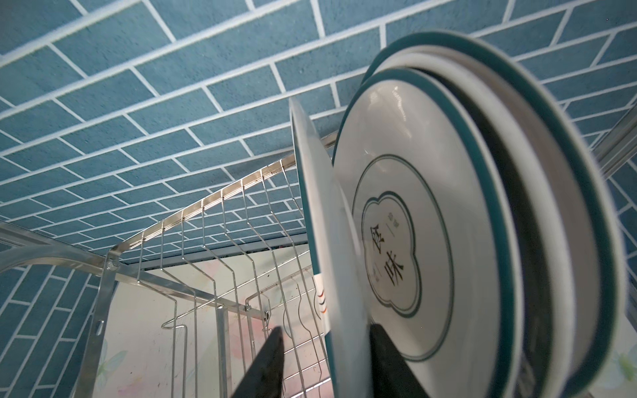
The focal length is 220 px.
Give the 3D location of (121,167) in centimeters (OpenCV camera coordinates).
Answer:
(-33.9, -6.1, 37.7)

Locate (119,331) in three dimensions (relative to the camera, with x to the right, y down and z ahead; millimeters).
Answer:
(-519, 300, 572)

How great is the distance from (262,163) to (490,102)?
0.35m

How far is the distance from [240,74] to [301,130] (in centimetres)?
23.3

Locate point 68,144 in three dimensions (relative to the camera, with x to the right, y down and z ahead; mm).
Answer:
(-379, -86, 334)

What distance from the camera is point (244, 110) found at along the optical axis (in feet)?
1.00

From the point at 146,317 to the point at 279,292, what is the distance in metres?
0.37

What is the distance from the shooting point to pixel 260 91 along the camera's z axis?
0.28m

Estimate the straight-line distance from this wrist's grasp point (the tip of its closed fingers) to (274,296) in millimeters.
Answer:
454

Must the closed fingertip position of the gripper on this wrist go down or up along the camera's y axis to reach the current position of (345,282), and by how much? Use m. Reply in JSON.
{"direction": "up", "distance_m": 0.027}

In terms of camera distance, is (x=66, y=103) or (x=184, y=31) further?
(x=66, y=103)

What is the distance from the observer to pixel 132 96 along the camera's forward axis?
281mm

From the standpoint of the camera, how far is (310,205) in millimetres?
75

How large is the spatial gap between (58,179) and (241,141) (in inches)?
13.55

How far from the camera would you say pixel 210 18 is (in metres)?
0.22

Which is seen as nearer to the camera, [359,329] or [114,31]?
[359,329]

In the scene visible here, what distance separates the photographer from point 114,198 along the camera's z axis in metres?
0.44

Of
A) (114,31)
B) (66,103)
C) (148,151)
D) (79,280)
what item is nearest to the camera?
(114,31)

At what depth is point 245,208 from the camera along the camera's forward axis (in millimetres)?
494

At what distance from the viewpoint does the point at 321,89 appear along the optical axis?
286 mm

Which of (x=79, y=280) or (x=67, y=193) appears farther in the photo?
(x=79, y=280)

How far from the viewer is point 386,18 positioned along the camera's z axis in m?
0.23

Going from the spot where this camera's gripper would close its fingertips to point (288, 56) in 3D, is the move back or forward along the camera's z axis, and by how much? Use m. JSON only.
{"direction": "forward", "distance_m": 0.157}

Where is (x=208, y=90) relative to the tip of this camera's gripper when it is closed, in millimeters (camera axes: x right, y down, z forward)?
(-143, -186, 184)

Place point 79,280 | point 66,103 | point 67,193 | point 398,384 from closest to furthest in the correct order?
point 398,384
point 66,103
point 67,193
point 79,280

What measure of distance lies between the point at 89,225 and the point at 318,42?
0.64 m

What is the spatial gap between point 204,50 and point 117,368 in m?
0.68
